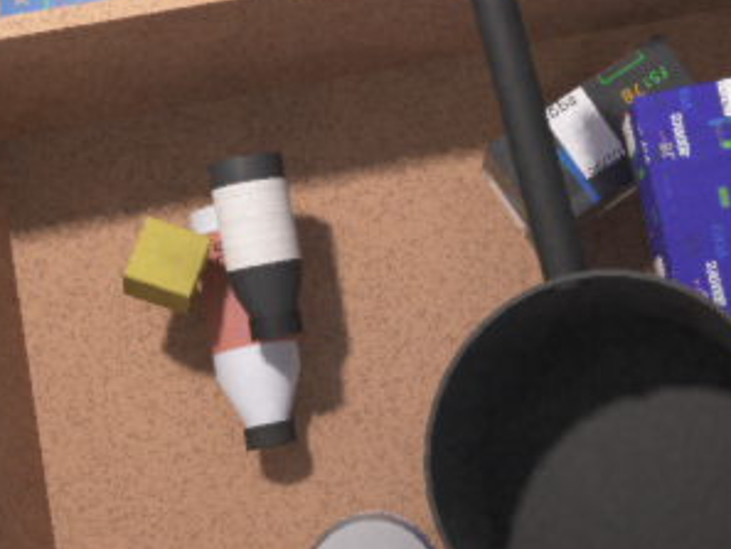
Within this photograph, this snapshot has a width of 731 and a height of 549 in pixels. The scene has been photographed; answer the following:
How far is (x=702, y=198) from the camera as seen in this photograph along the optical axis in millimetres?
660

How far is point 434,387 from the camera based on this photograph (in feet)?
2.593

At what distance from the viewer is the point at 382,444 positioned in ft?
2.583

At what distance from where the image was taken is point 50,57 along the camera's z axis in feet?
2.293

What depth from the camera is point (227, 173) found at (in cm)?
71.9

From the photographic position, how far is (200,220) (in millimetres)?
768

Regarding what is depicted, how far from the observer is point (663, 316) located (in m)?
0.649
